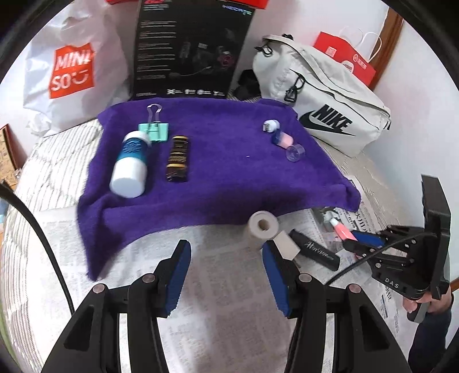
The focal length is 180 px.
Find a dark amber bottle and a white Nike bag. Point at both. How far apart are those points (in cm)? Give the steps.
Dark amber bottle: pixel (177, 161), depth ≈ 20.1 cm
White Nike bag: pixel (327, 106), depth ≈ 28.5 cm
Offset across the image ≈ 30.4 cm
Depth offset = 28.5 - 20.1 = 8.4 cm
Straight-line distance = √(offset across the image² + depth offset²) = √(30.4² + 8.4²) = 31.5 cm
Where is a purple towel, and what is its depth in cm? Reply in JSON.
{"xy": [217, 178], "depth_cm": 21.4}
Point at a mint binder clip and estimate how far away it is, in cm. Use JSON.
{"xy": [153, 130], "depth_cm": 21.8}
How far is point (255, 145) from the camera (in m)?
0.272
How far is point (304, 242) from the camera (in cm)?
18.2
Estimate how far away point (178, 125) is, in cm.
25.8
